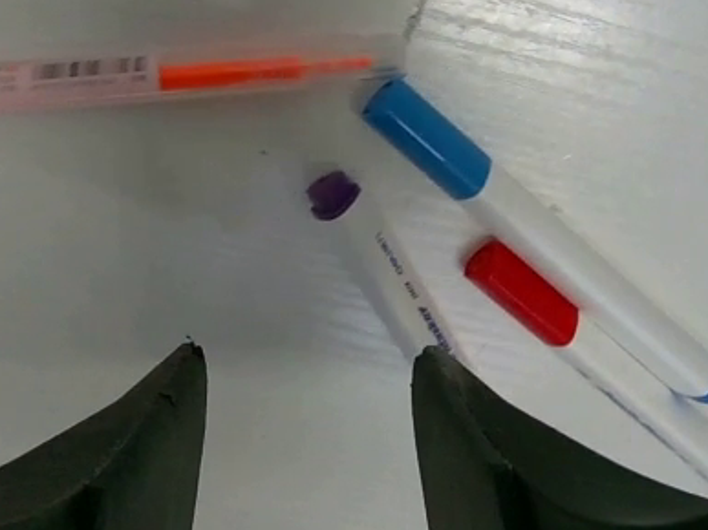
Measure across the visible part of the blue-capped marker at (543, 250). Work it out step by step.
Physical size ≈ 1.2 cm
Opposite edges: (531, 265), (564, 227)
Size in pixels = sqrt((564 - 531)^2 + (265 - 227)^2) = 50 px
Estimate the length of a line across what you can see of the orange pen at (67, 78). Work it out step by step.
Physical size ≈ 1.1 cm
Opposite edges: (66, 53), (69, 106)
Size in pixels = sqrt((69 - 66)^2 + (106 - 53)^2) = 53 px
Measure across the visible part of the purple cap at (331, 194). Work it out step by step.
Physical size ≈ 1.2 cm
Opposite edges: (312, 213), (349, 177)
Size in pixels = sqrt((349 - 312)^2 + (213 - 177)^2) = 52 px
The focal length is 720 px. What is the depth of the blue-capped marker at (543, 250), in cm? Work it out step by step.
Depth = focal length * physical size / size in pixels = 720 * 1.2 / 50 = 17.3 cm
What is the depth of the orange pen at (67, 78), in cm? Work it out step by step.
Depth = focal length * physical size / size in pixels = 720 * 1.1 / 53 = 14.9 cm
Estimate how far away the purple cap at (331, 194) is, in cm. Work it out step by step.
Depth = focal length * physical size / size in pixels = 720 * 1.2 / 52 = 16.6 cm
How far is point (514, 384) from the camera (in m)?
0.20
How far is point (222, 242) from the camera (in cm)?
17.8
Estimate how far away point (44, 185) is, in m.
0.17
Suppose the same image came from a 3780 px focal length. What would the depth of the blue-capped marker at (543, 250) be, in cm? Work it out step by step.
Depth = focal length * physical size / size in pixels = 3780 * 1.2 / 50 = 90.7 cm
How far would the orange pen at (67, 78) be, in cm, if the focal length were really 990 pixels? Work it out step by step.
Depth = focal length * physical size / size in pixels = 990 * 1.1 / 53 = 20.5 cm
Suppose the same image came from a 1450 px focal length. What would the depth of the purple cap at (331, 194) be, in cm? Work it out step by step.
Depth = focal length * physical size / size in pixels = 1450 * 1.2 / 52 = 33.5 cm
